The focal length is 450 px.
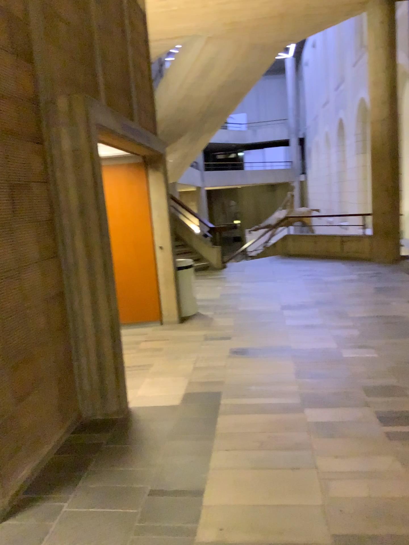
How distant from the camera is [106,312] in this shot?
10.6ft

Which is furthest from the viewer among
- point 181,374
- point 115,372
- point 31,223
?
point 181,374

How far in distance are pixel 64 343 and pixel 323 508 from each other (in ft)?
6.29

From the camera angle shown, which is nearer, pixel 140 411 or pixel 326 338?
pixel 140 411

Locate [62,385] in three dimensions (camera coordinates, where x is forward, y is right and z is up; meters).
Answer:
(3.05, -0.95, -0.80)

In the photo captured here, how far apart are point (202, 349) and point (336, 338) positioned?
1356mm

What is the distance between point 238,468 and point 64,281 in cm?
168

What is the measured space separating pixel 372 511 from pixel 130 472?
1.29 metres

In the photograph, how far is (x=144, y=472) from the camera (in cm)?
257

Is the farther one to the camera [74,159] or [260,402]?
[260,402]

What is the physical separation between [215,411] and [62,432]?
105 cm

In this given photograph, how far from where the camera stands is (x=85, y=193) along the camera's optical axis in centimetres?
311

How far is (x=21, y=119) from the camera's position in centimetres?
270

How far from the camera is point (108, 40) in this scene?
4.23 m

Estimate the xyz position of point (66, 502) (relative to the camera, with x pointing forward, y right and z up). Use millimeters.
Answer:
(2369, -718, -1232)

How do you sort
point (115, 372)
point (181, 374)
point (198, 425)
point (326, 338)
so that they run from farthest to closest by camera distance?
point (326, 338) > point (181, 374) > point (115, 372) > point (198, 425)

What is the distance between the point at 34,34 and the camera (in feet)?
9.42

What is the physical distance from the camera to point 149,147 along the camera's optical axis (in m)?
4.64

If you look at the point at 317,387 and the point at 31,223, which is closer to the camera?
the point at 31,223

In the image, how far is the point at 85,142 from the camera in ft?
10.2

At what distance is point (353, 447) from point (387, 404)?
24.7 inches

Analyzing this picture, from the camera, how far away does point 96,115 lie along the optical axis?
3.19m

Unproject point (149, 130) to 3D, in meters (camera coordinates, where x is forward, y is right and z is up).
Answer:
(4.57, -0.55, 1.38)
